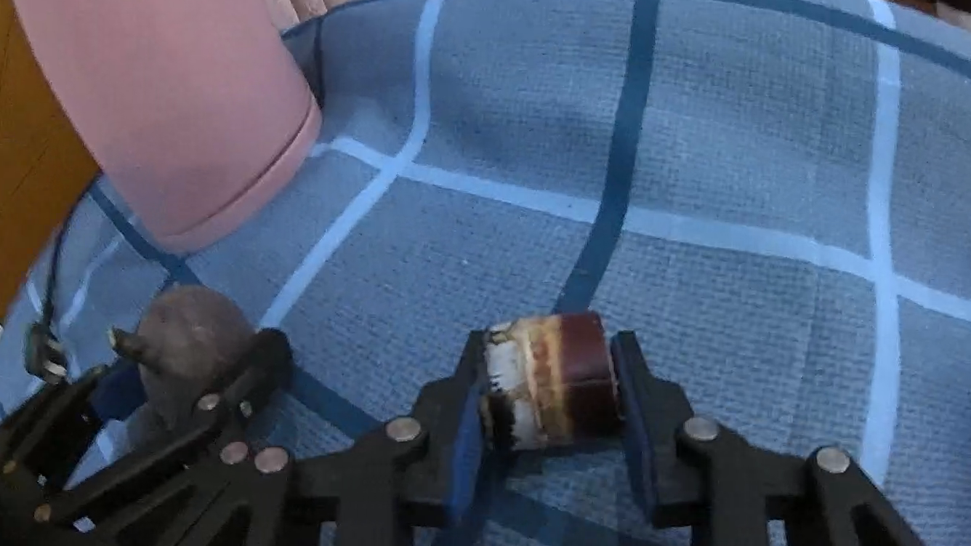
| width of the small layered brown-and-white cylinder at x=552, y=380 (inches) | 1.2 |
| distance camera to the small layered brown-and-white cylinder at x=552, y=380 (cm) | 9.7 |
